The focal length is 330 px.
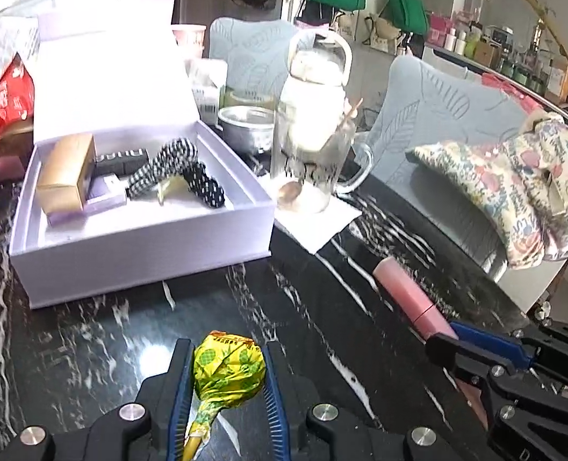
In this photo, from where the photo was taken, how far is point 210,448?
163mm

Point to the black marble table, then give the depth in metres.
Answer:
(98, 357), 0.192 metres

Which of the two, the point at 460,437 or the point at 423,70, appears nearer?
the point at 460,437

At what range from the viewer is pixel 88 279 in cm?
22.4

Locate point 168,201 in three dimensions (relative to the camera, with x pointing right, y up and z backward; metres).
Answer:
(-0.126, 0.034, -0.348)

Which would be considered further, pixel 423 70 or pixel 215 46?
pixel 215 46

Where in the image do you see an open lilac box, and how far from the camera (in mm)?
(141, 244), 233 mm

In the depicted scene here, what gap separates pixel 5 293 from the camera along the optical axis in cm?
20.8

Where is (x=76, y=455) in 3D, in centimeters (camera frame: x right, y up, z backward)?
(-4.6, -5.2, -5.2)

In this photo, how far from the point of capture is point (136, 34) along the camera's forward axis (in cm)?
43.1

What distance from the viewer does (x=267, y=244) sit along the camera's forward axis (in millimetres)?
305

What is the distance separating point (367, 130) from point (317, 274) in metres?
1.944

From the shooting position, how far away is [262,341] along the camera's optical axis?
0.235 metres

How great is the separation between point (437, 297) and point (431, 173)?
35.5cm

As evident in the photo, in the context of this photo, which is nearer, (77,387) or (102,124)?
(77,387)

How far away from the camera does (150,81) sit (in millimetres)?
408

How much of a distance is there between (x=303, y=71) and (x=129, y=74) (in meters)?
0.249

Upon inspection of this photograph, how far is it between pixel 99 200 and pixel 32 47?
387 mm

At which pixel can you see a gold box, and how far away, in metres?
(65, 172), 0.270 metres

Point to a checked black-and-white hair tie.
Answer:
(173, 169)

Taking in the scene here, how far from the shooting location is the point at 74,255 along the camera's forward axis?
205 mm

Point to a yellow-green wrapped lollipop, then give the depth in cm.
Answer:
(227,371), 9.8 cm
